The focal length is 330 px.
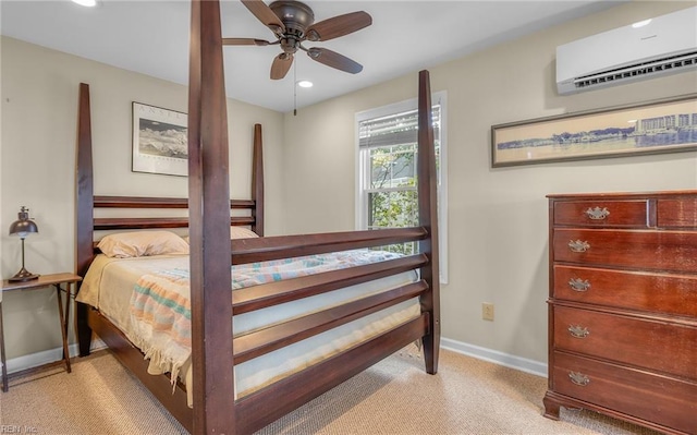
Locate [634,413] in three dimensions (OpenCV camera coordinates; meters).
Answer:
(1.37, 0.94, 1.58)

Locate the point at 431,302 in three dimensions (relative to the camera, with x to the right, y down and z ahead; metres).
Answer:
(0.59, 0.60, 2.32)

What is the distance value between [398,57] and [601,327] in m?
2.29

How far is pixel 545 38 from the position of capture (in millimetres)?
2289

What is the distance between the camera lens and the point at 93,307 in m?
2.48

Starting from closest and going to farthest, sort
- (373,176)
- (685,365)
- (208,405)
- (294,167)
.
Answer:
1. (208,405)
2. (685,365)
3. (373,176)
4. (294,167)

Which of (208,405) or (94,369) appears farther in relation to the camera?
(94,369)

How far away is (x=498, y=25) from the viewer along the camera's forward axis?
7.35ft

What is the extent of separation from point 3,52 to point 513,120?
12.2 ft

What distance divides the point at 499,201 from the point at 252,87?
2563mm

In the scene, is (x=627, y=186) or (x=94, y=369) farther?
(x=94, y=369)

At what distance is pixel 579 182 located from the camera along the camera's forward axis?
7.14ft

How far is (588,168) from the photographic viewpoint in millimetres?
2146

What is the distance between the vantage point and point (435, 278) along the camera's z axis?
2334 mm

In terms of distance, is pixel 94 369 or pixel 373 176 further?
pixel 373 176

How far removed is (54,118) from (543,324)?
3.98 meters

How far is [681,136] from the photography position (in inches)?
72.9

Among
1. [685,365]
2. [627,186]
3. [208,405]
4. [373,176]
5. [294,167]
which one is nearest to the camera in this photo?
[208,405]

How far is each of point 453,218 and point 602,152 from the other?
1078 mm

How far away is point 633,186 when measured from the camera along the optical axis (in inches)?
78.9

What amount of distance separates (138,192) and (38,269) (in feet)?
3.02

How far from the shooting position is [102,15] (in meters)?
2.13

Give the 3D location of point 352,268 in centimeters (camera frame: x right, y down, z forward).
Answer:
(2, 28, 179)
